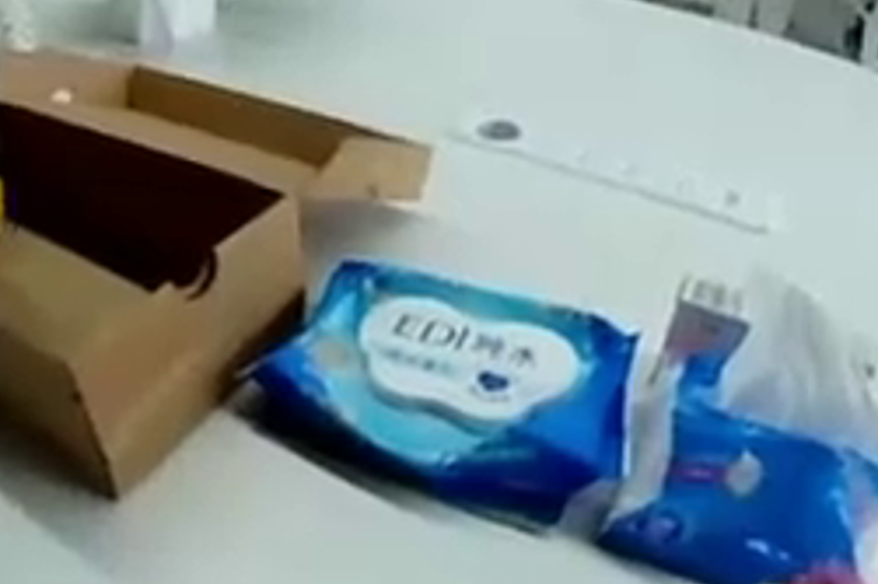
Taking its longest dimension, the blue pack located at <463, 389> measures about 16.8 centimeters.
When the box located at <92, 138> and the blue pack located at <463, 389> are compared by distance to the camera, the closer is the blue pack.
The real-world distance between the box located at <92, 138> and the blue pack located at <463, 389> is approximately 28.2 centimeters.
